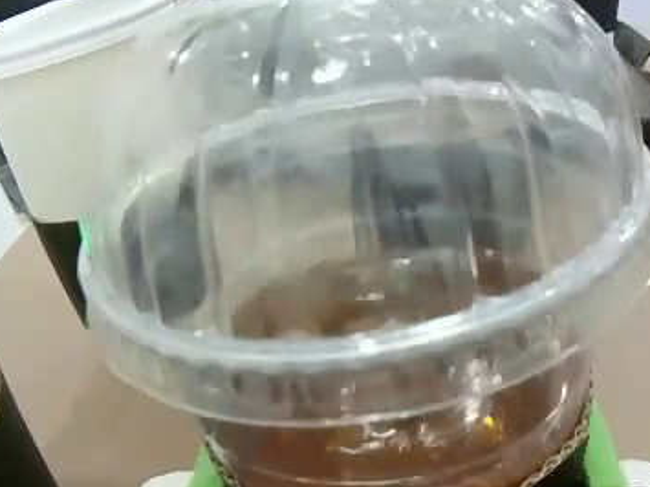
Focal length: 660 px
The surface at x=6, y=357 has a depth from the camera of 33 cm.
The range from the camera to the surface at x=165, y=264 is 9 cm.
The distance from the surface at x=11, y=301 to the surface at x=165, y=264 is 34 cm.
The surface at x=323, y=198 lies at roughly 8 cm from the camera.
